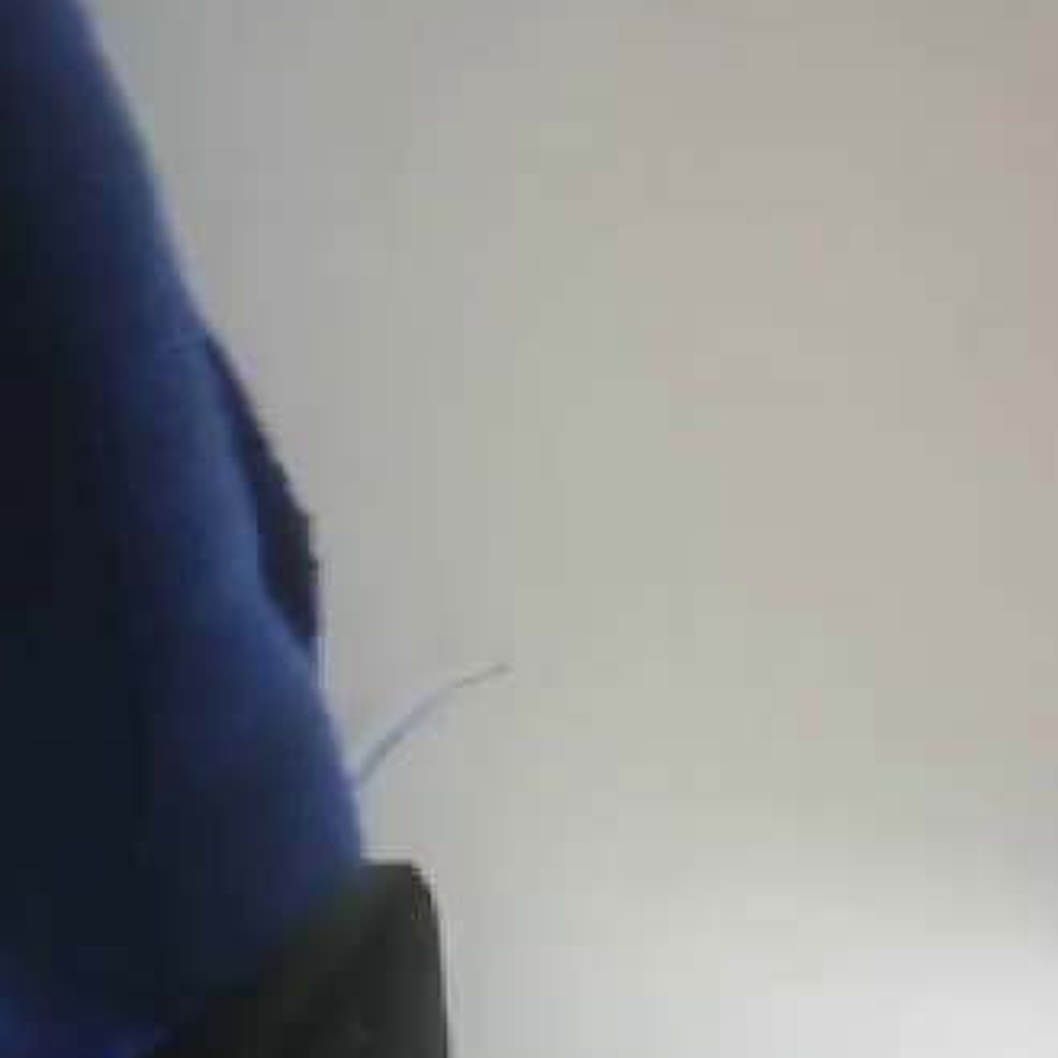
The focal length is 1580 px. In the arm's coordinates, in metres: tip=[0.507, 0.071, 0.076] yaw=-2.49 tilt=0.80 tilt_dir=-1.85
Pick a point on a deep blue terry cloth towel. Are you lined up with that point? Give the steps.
Deep blue terry cloth towel: at (46, 795)
Going straight down, the gripper lands at: (326, 895)
Error right in the picture ~ -0.031 m
Error up in the picture ~ 0.012 m
Picture right, in the arm's axes = (cos(yaw), sin(yaw)) = (cos(-2.49), sin(-2.49)) = (-0.795, -0.606)
Picture up, in the arm's axes = (-sin(yaw), cos(yaw)) = (0.606, -0.795)
Move = error right * picture right + error up * picture up = -0.031 * (-0.795, -0.606) + 0.012 * (0.606, -0.795) = (0.032, 0.009) m
Target = tip + move = (0.507, 0.071) + (0.032, 0.009) = (0.539, 0.080) m
Distance to move = sqrt(0.032**2 + 0.009**2) = 0.033 m
Lined up (within 0.02 m)? 0.033 >= 0.02, so no
